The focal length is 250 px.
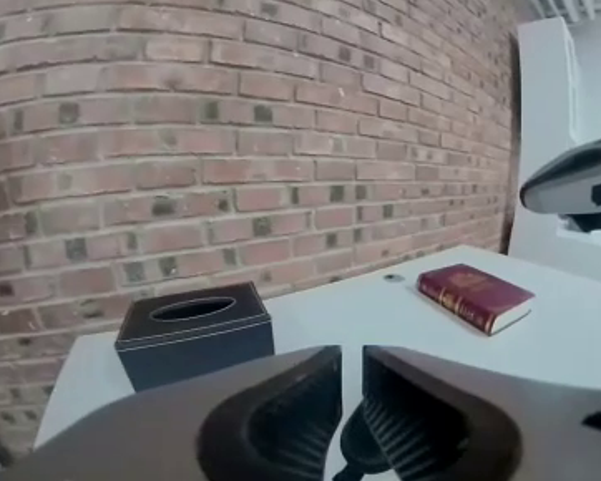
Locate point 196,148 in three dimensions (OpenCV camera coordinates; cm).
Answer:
(-20.0, -16.9, 44.9)

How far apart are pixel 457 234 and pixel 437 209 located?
207 millimetres

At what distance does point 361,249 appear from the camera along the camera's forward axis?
0.68 meters

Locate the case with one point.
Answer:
[359, 437]

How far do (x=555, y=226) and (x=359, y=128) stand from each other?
1.13 m

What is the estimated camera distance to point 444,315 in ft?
1.46

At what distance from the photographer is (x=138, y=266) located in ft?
1.49

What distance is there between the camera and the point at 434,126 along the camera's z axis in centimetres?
69.8

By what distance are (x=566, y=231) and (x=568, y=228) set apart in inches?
0.74

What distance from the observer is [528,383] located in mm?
52

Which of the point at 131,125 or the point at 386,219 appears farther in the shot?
the point at 386,219

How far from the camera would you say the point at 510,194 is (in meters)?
1.09

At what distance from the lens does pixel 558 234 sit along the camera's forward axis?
81.5cm

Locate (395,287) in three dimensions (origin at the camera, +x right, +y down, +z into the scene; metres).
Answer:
(0.234, 0.122, 0.588)

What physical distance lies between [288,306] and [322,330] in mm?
119

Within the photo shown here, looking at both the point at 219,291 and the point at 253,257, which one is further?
the point at 253,257

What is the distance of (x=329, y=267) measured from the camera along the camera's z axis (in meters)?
0.65

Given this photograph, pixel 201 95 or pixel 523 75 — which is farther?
pixel 523 75
